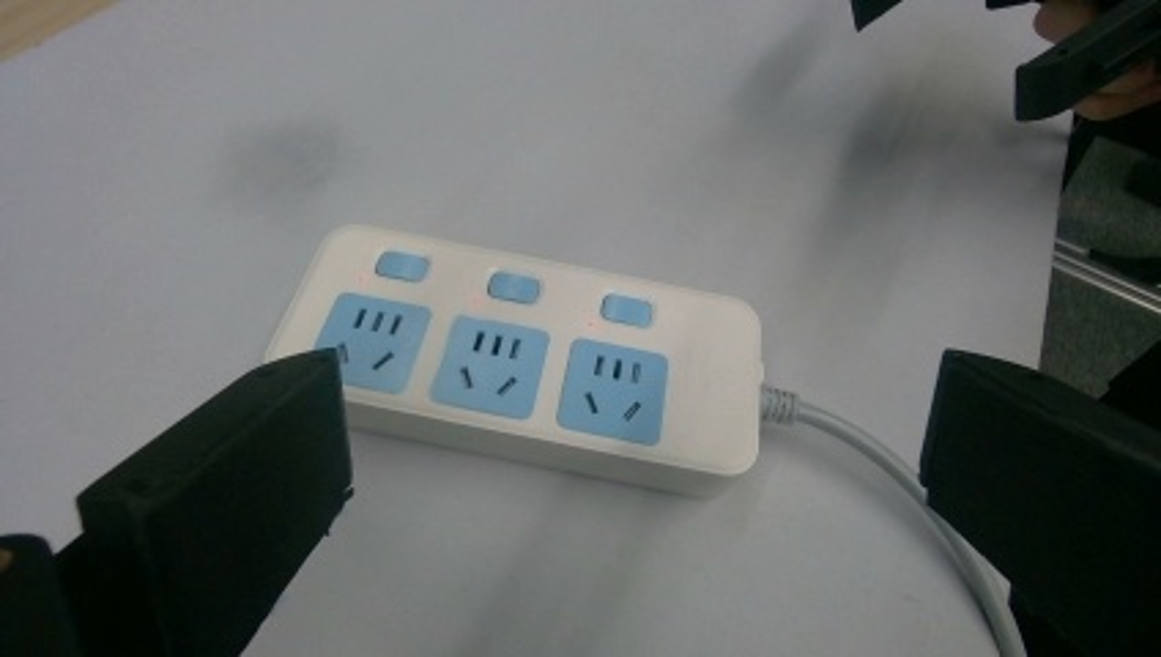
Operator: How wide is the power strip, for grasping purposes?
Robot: approximately 0.073 meters
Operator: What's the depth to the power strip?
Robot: approximately 0.203 meters
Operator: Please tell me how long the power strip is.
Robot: approximately 0.164 meters
